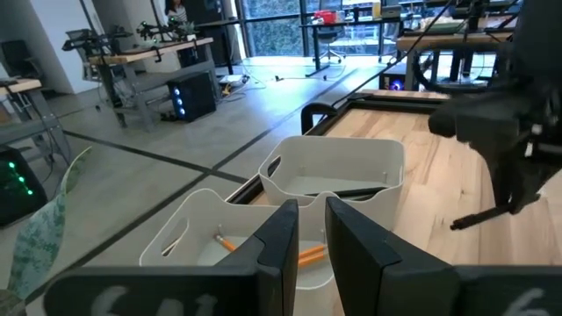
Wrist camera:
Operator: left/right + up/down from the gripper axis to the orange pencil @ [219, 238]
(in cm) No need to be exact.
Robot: left: 10 cm / down: 18 cm
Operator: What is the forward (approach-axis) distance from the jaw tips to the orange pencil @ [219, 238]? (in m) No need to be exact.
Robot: 0.24 m
